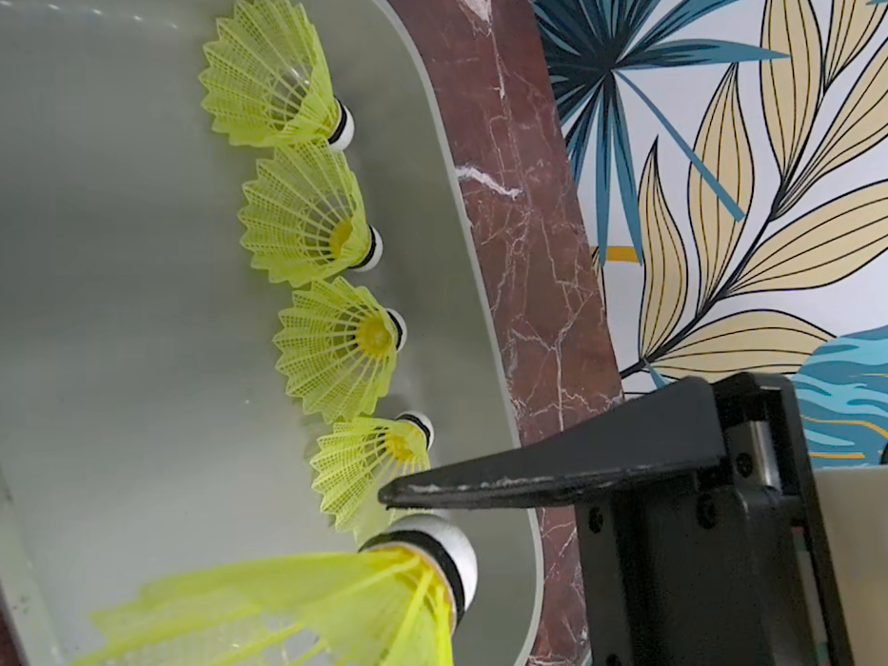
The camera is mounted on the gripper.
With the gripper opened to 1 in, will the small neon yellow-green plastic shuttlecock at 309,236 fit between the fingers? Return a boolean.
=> false
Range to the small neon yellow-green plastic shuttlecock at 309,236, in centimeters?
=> around 31.7 cm
